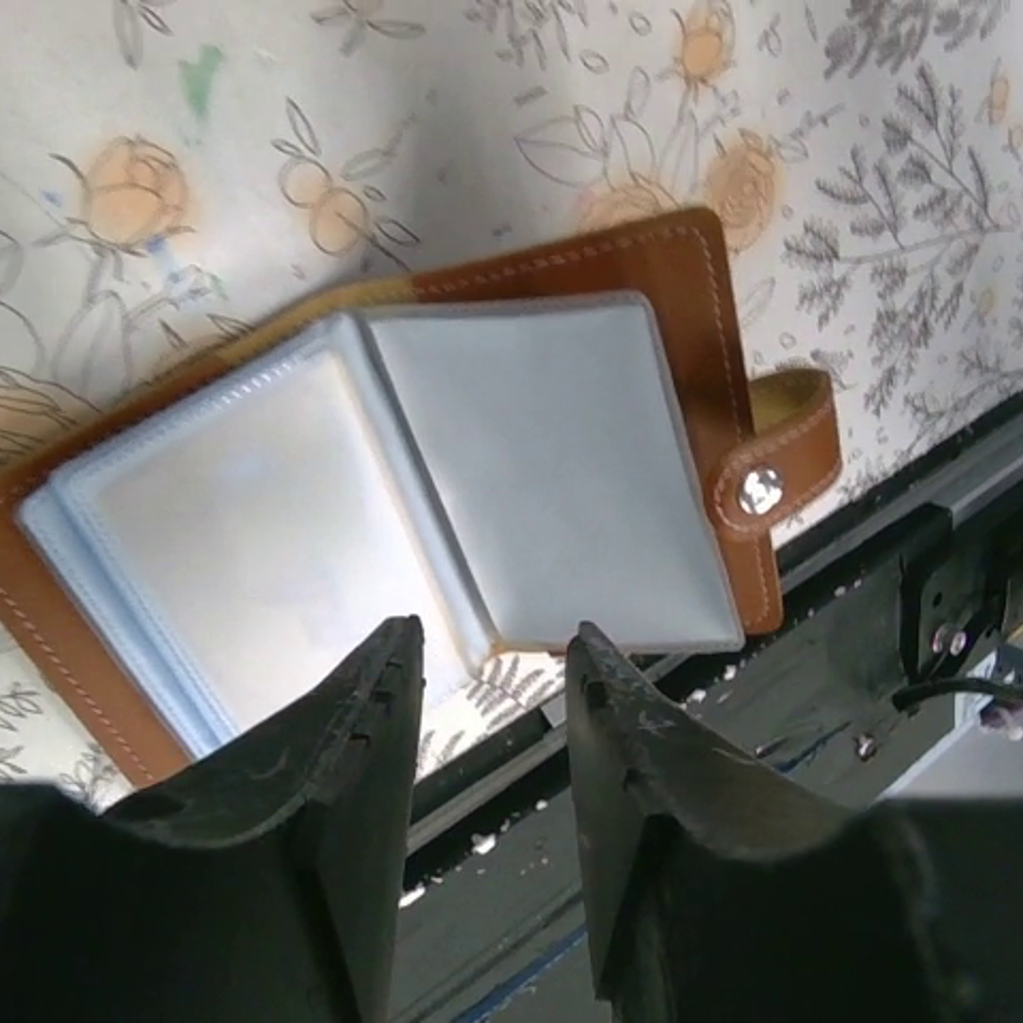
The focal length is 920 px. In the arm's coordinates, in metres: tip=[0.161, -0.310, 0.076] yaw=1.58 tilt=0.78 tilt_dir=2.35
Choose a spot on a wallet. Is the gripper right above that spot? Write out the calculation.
Wallet: at (433, 467)
Where the gripper would land: (341, 537)
Error right in the picture ≈ 0.020 m
Error up in the picture ≈ 0.013 m
Picture right, in the arm's axes = (cos(yaw), sin(yaw)) = (cos(1.58), sin(1.58)) = (-0.009, 1.000)
Picture up, in the arm's axes = (-sin(yaw), cos(yaw)) = (-1.000, -0.009)
Move = error right × picture right + error up × picture up = 0.020 × (-0.009, 1.000) + 0.013 × (-1.000, -0.009) = (-0.013, 0.020) m
Target = tip + move = (0.161, -0.310) + (-0.013, 0.020) = (0.148, -0.290) m
Length of the move = √((-0.013)² + 0.020²) = 0.024 m
Lined up (within 0.02 m)? 0.024 ≥ 0.02, so no
